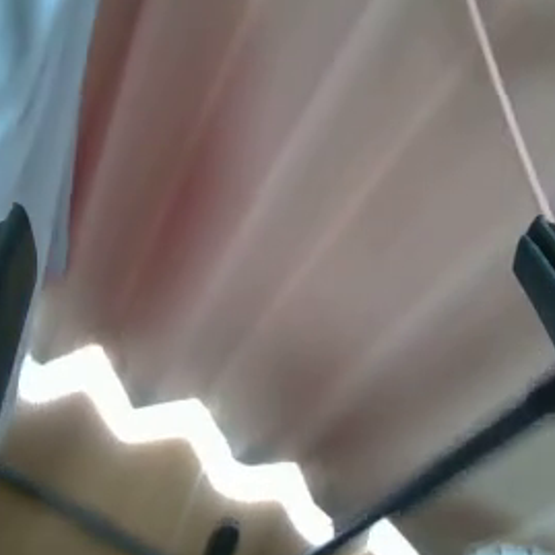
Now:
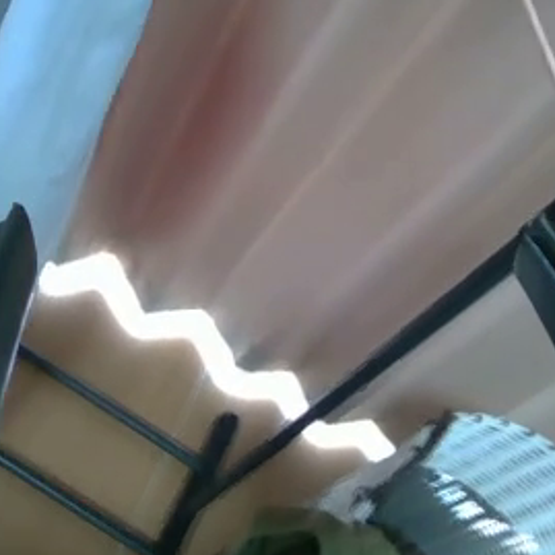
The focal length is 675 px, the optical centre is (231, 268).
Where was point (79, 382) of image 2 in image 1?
[64, 499]
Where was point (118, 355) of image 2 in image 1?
[106, 465]
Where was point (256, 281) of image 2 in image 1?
[252, 372]
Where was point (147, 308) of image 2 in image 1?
[137, 403]
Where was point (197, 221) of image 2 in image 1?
[183, 316]
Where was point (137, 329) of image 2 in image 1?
[126, 430]
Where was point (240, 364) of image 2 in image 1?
[240, 458]
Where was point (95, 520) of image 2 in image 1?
out of view
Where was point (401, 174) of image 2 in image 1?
[398, 266]
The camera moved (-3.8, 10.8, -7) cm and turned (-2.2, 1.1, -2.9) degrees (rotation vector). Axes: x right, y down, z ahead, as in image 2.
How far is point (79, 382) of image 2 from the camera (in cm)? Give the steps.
Same point in image 1: (64, 499)
Lens distortion: small
With the camera's turn undone = (64, 499) rotated by (2.2, -1.1, 2.9) degrees = (42, 463)
Shift in y = 463 - 382 = 81 px
Pixels from centre = 463 - 268 = 195 px
Depth = (focal length * move down - pixels from centre * move ahead) / shift = (675 * 10.8 - 195 * (-7)) / 81 = (7290 - (-1365)) / 81 = 8655 / 81 = 106.9 cm
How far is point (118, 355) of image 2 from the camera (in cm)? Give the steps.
Same point in image 1: (106, 465)
Lens distortion: small
With the camera's turn undone = (106, 465) rotated by (2.2, -1.1, 2.9) degrees = (85, 431)
Shift in y = 431 - 355 = 76 px
Pixels from centre = 431 - 268 = 163 px
Depth = (focal length * move down - pixels from centre * move ahead) / shift = (675 * 10.8 - 163 * (-7)) / 76 = (7290 - (-1141)) / 76 = 8431 / 76 = 110.9 cm
